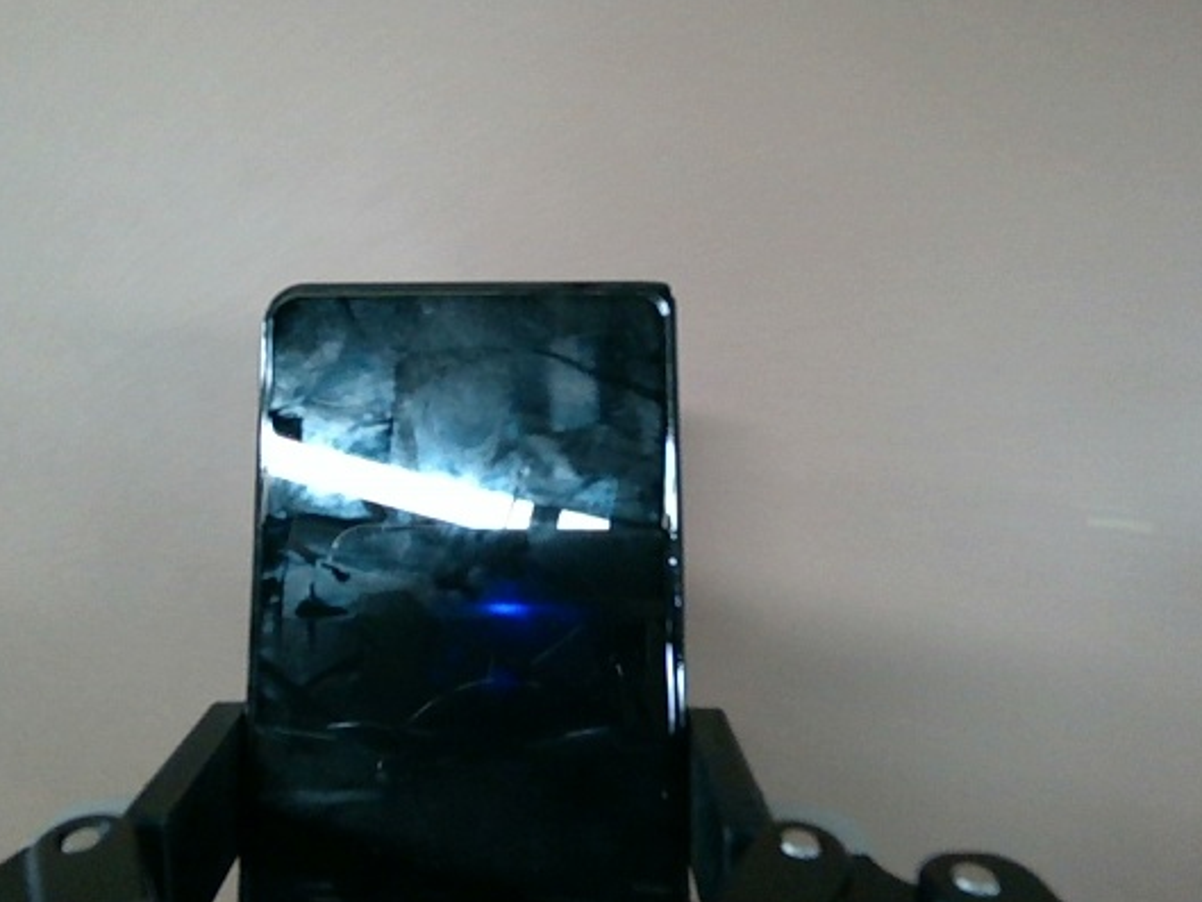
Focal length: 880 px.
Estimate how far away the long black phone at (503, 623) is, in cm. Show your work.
Physical size ≈ 7.0 cm
Opposite edges: (253, 623), (680, 623)
Apparent size = 680 − 253 = 427 px
Distance = focal length × physical size / apparent size = 880 × 7.0 / 427 = 14.4 cm
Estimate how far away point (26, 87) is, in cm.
23.7
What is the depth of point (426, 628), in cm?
14.3
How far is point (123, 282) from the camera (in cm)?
23.5
